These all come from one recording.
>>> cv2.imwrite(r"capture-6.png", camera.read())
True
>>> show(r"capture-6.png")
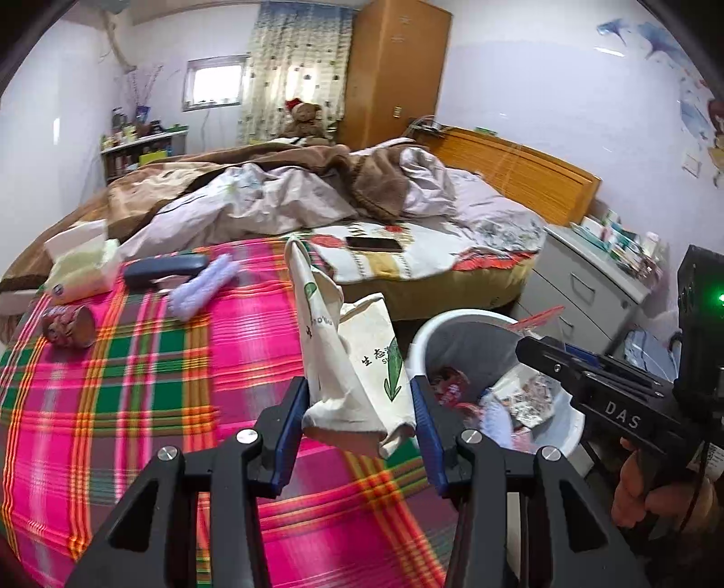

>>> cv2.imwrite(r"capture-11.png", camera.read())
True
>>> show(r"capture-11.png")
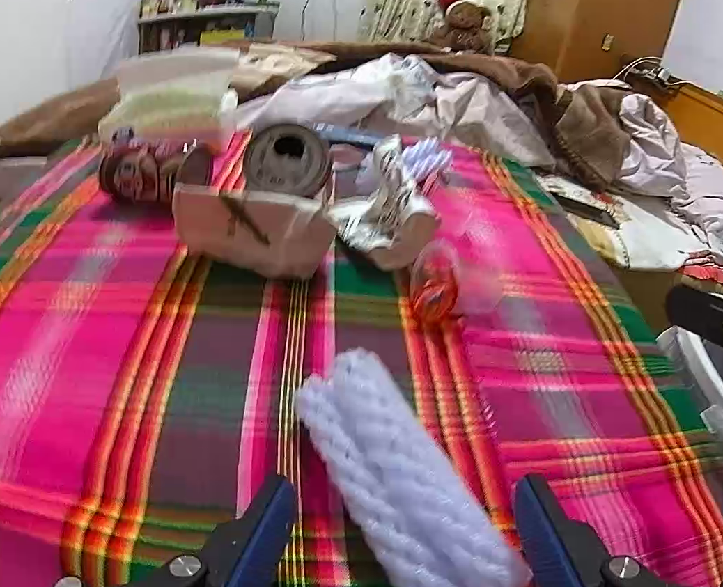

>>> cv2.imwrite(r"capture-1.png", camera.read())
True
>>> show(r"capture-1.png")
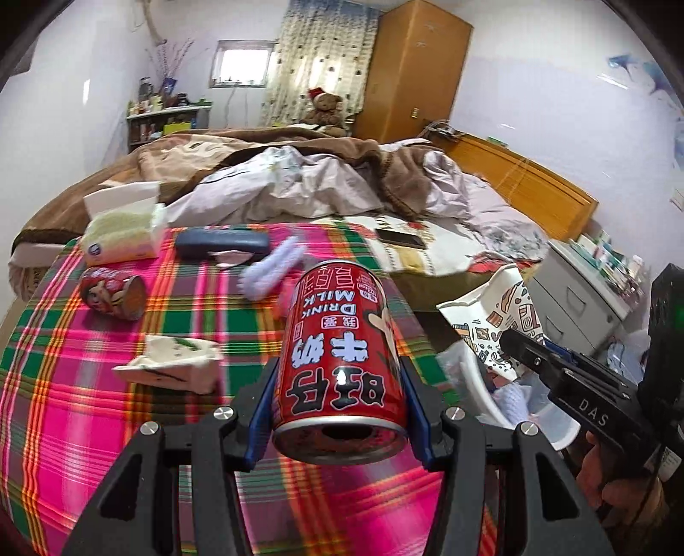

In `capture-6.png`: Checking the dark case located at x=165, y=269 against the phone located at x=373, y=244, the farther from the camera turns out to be the phone.
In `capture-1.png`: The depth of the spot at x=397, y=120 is 65.2 in.
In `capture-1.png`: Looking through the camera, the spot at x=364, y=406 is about 2.8 in away.
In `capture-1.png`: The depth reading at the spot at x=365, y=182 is 32.6 in.
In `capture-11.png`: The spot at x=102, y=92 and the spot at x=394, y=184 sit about 28.1 in from each other.
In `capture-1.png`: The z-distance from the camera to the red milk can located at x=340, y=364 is 3.2 in.
